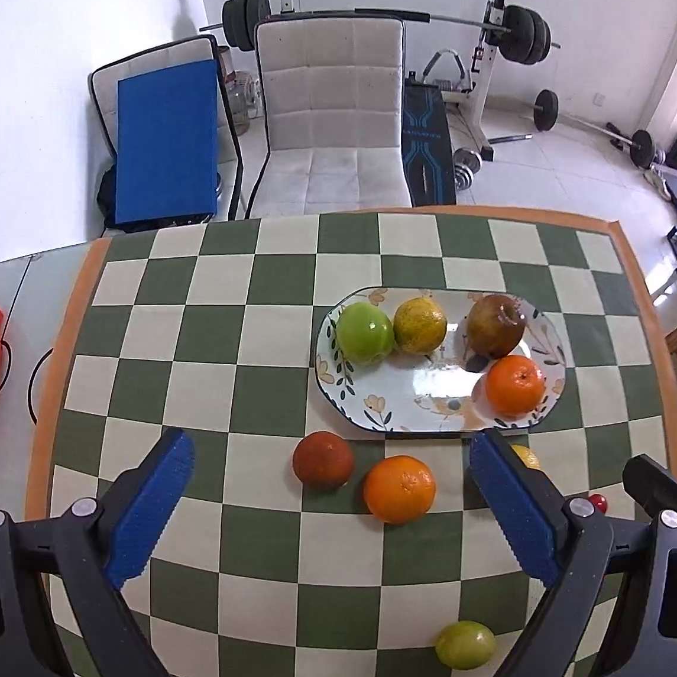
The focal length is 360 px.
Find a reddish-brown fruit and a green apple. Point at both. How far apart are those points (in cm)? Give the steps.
Reddish-brown fruit: at (322, 461), depth ≈ 28.7 cm
Green apple: at (365, 330), depth ≈ 33.1 cm
Difference in the image plane ≈ 11.6 cm
Depth difference = 33.1 - 28.7 = 4.4 cm
Total distance = √(difference in the image plane² + depth difference²) = √(11.6² + 4.4²) = 12.4 cm
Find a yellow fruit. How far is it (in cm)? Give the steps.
Location: (421, 319)
Edges: (420, 297), (420, 354)
Apparent size = 354 - 297 = 57 px
Real size ≈ 5.5 cm
Depth = focal length × real size / apparent size = 360 × 5.5 / 57 = 34.7 cm
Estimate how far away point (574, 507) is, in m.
0.064
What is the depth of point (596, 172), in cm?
157.6
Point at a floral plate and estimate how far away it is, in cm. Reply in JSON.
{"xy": [401, 394], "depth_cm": 35.2}
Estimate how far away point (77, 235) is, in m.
0.803
